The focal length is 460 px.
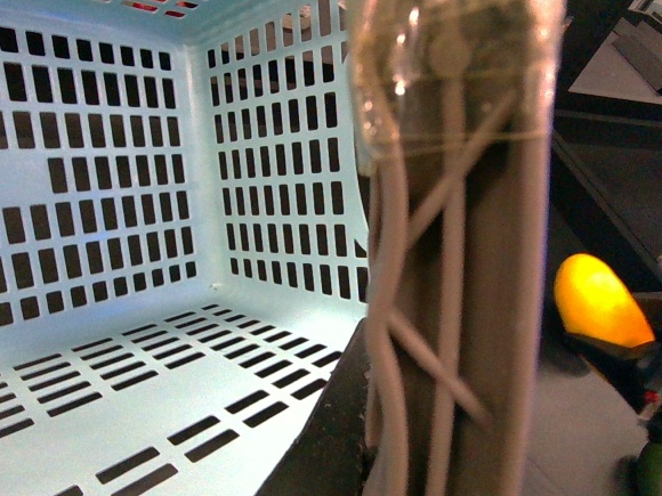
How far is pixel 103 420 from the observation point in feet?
0.723

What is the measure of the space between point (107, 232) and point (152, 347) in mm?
86

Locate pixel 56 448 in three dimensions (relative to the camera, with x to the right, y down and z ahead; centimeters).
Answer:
(-12.3, 9.0, 20.4)

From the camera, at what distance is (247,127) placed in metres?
0.323

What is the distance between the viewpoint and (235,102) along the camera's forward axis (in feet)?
1.059

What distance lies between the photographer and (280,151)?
1.020 ft

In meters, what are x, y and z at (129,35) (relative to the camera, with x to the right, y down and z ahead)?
(-0.130, -0.137, 0.292)

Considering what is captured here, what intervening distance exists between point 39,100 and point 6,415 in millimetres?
172

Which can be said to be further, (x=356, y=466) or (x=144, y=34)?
(x=144, y=34)

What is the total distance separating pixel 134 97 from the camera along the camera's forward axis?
30.5cm

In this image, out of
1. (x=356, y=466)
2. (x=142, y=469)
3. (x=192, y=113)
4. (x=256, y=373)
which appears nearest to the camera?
(x=356, y=466)

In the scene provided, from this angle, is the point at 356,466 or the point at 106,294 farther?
the point at 106,294

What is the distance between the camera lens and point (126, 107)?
0.301 meters

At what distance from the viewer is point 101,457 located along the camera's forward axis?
19.9 centimetres

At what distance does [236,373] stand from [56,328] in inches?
4.85

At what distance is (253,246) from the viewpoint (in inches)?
13.76

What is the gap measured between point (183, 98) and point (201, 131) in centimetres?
2.6

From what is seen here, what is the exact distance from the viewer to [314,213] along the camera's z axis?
1.004 ft

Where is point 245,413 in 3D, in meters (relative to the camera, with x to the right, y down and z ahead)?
(-0.042, 0.081, 0.224)

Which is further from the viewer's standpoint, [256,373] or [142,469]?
[256,373]

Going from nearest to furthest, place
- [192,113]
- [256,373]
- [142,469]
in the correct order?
[142,469]
[256,373]
[192,113]

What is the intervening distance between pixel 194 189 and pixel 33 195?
107 millimetres

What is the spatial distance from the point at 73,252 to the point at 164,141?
9.9 cm
